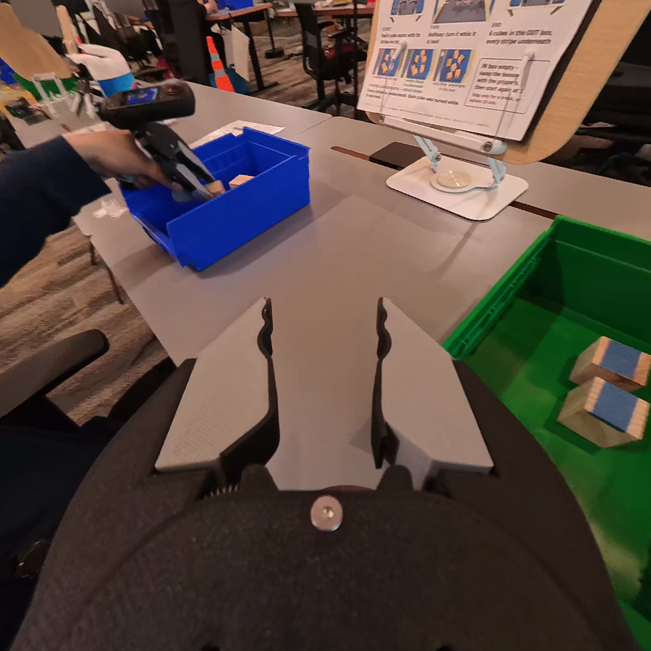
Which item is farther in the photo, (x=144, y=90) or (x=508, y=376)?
(x=144, y=90)

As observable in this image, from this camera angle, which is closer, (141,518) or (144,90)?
(141,518)

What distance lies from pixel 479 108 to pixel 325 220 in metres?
0.273

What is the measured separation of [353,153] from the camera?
679 mm

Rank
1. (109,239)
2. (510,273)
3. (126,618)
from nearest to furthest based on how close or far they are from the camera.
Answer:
(126,618) < (510,273) < (109,239)

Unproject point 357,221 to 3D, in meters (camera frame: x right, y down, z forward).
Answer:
(0.059, -0.193, 0.507)

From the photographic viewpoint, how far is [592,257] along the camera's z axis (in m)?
0.296

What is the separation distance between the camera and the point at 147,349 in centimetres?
136.9

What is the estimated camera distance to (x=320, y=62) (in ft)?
7.707

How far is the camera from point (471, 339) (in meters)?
0.274

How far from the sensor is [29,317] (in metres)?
1.609

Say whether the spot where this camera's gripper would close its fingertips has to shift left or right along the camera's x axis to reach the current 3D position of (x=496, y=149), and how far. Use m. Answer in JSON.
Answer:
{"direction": "right", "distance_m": 0.225}

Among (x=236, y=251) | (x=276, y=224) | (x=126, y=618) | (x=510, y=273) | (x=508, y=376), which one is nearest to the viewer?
(x=126, y=618)

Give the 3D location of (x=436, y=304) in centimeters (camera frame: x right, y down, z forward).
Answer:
(15.3, -2.9, 37.4)

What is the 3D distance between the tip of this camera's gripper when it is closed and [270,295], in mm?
282

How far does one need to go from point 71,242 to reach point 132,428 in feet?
9.217

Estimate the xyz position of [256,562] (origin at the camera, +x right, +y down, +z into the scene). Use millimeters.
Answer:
(-11, 38, 44)

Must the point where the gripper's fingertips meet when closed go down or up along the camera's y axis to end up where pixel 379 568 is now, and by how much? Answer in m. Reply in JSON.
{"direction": "down", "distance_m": 0.053}

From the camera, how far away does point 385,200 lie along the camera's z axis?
538mm

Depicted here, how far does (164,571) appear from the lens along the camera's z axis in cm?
4.3

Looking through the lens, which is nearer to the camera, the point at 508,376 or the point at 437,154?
the point at 508,376

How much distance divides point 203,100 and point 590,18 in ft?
4.234

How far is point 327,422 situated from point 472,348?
0.618ft

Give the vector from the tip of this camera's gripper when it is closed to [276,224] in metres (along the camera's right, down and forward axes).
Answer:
(-0.095, -0.182, 0.378)

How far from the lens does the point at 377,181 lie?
0.583m

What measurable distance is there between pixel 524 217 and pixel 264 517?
57.7cm

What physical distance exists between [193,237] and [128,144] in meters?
0.166
